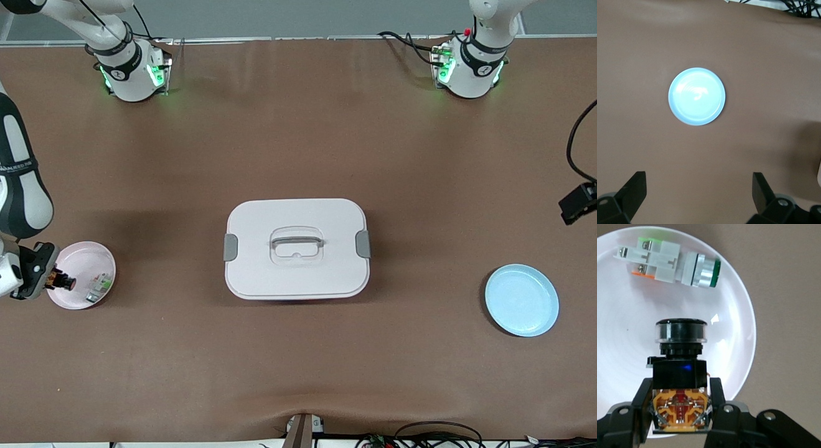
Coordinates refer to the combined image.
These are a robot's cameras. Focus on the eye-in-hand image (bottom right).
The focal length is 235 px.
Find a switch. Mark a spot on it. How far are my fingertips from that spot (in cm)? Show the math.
Where the fingertips would meet: pixel (681, 390), depth ≈ 16.4 cm
Switch: pixel (681, 379), depth ≈ 14.3 cm
Ahead = object depth - fingertip depth = 14.3 - 16.4 = -2.1 cm
Right of the fingertips ≈ 0.1 cm
Down from the fingertips ≈ -1.4 cm
Straight-line distance = √(ahead² + right² + down²) = √((-2.1)² + 0.1² + (-1.4)²) = 2.5 cm
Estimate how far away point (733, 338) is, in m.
0.212
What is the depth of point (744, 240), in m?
0.211
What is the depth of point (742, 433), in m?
0.103
